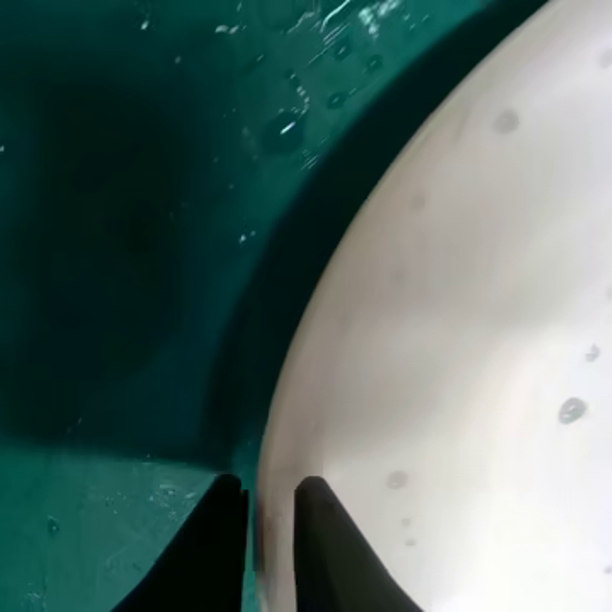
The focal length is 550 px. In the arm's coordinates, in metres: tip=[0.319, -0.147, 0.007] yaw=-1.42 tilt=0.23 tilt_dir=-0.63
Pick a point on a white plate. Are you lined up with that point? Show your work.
White plate: at (577, 243)
Spot straight below the gripper: (260, 483)
Error right in the picture ≈ 0.057 m
Error up in the picture ≈ 0.043 m
Picture right, in the arm's axes = (cos(yaw), sin(yaw)) = (cos(-1.42), sin(-1.42)) = (0.150, -0.989)
Picture up, in the arm's axes = (-sin(yaw), cos(yaw)) = (0.989, 0.150)
Move = error right × picture right + error up × picture up = 0.057 × (0.150, -0.989) + 0.043 × (0.989, 0.150) = (0.051, -0.050) m
Goal = tip + move = (0.319, -0.147) + (0.051, -0.050) = (0.370, -0.197) m
Length of the move = √(0.051² + (-0.050)²) = 0.071 m
Lined up (within 0.02 m)? 0.071 ≥ 0.02, so no
